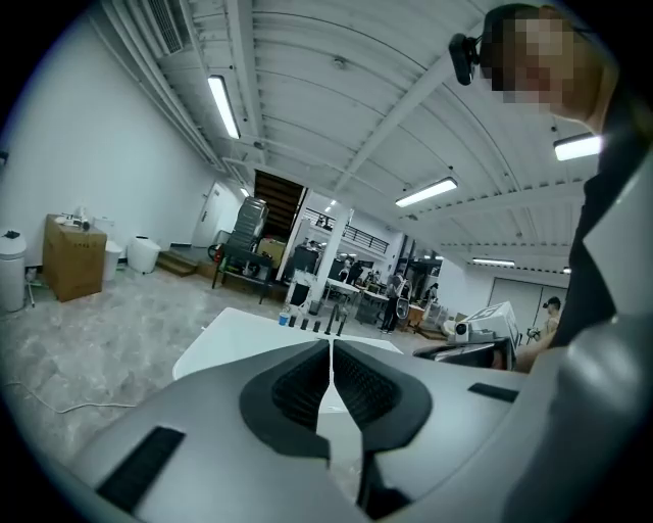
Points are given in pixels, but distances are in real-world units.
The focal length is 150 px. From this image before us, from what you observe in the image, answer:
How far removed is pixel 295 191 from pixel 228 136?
2015mm

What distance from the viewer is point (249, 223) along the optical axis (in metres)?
3.187

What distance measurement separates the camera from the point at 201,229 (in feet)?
12.513

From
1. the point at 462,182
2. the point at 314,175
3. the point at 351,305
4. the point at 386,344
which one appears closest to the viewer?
the point at 386,344

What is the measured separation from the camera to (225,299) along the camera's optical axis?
2.285 m

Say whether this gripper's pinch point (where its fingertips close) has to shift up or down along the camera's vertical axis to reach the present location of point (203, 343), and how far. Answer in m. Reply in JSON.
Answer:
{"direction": "down", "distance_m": 0.328}

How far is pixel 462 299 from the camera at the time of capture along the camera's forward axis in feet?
14.818

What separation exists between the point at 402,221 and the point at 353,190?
1608 mm

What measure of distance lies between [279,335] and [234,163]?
4.132 meters

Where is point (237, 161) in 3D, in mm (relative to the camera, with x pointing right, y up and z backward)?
(-2059, 2269, -2771)

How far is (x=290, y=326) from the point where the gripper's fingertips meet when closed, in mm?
1118

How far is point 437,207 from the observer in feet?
8.755

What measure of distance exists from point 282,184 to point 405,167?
2.922 m

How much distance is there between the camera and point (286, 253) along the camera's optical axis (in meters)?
3.470

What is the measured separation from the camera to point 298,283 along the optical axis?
9.423 ft

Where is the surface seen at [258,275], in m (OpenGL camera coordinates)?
(-1.609, -0.271, -3.310)

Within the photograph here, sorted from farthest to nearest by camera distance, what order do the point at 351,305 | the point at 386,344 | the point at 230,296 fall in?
the point at 351,305
the point at 230,296
the point at 386,344

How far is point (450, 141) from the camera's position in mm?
1235

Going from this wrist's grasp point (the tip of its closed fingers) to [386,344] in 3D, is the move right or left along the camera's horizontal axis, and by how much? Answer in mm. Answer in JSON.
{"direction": "right", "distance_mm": 538}

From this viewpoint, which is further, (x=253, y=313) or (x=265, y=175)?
(x=265, y=175)

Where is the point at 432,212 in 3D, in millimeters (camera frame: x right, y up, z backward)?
(2171, 1069, -2826)

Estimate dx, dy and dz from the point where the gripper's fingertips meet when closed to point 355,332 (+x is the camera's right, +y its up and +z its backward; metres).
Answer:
(0.528, -1.371, -2.881)

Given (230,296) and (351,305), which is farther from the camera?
(351,305)

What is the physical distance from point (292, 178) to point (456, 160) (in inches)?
120.92

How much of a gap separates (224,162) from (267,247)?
2390 millimetres

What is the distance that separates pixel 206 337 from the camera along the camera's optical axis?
608 millimetres
